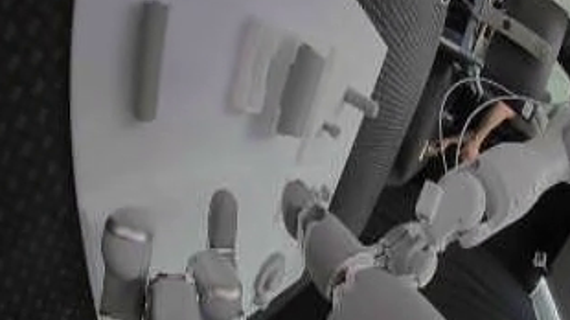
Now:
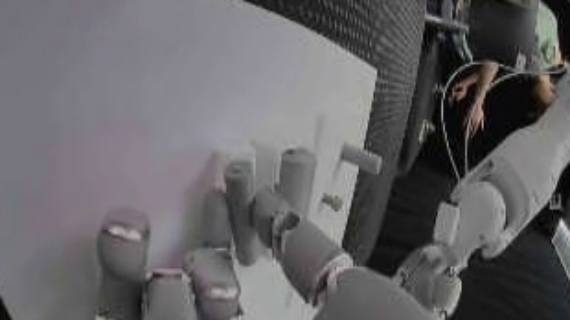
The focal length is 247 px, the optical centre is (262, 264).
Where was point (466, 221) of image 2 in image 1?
[448, 203]
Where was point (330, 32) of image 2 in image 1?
out of view
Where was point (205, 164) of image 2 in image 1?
[241, 23]
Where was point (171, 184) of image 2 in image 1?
[215, 21]
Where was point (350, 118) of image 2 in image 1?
[357, 71]
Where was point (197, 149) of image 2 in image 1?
[239, 8]
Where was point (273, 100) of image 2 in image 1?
[298, 9]
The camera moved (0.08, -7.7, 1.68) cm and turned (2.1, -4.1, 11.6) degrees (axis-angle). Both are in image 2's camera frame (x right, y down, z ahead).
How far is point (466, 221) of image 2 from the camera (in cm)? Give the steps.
In image 1: (448, 203)
Lens distortion: too large to triangulate
Depth ~ 29.9 cm
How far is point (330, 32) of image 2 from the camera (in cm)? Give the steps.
In image 1: out of view, so can't triangulate
Depth ~ 16.5 cm
